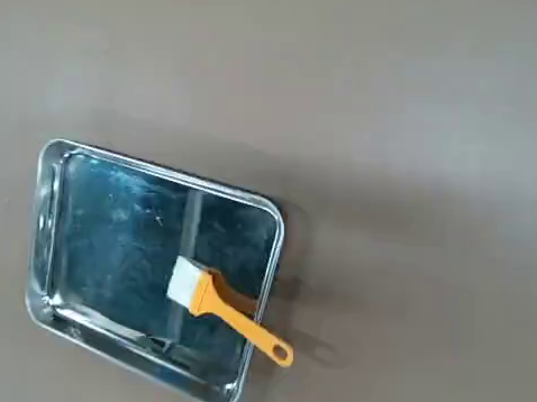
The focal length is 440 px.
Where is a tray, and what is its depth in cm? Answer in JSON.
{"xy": [117, 217], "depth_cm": 43.9}
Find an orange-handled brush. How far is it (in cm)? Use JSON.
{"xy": [192, 290], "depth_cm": 40.9}
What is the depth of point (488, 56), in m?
0.298
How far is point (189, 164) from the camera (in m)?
0.400
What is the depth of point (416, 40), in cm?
31.3
